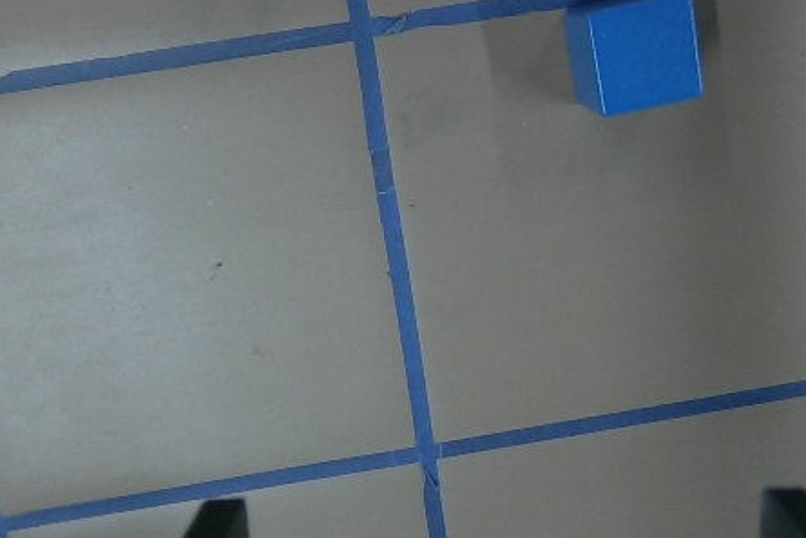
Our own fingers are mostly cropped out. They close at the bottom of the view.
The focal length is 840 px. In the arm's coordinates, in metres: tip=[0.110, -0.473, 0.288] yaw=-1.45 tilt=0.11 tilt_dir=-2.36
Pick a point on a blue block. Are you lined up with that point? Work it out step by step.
Blue block: pixel (633, 46)
Where the gripper would land: (424, 221)
Gap right in the image: about 0.094 m
Gap up in the image: about 0.089 m
Image right, in the arm's axes = (cos(yaw), sin(yaw)) = (cos(-1.45), sin(-1.45)) = (0.121, -0.993)
Image up, in the arm's axes = (-sin(yaw), cos(yaw)) = (0.993, 0.121)
Move = gap right * image right + gap up * image up = 0.094 * (0.121, -0.993) + 0.089 * (0.993, 0.121) = (0.100, -0.083) m
Target = tip + move = (0.110, -0.473) + (0.100, -0.083) = (0.210, -0.556) m
Distance to move = sqrt(0.100^2 + (-0.083)^2) = 0.130 m
Lined up (within 0.02 m)? 0.130 >= 0.02, so no
